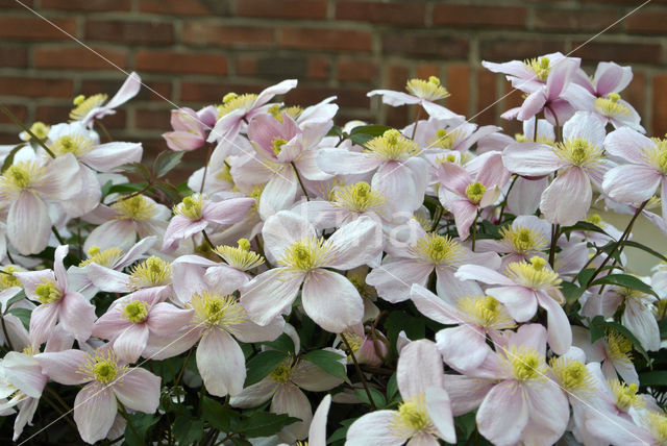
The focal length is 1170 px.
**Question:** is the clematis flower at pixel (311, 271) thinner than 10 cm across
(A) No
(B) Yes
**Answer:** B

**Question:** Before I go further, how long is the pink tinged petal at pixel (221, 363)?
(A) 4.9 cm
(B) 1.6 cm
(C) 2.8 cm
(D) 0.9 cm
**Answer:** C

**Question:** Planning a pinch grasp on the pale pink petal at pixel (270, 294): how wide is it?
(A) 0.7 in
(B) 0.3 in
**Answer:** A

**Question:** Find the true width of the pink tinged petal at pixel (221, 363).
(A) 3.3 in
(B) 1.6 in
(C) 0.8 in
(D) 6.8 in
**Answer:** C

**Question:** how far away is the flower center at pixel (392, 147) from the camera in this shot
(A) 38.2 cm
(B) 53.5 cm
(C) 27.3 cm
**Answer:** B

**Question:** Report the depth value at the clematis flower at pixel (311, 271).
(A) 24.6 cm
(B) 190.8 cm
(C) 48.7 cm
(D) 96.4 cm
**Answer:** C

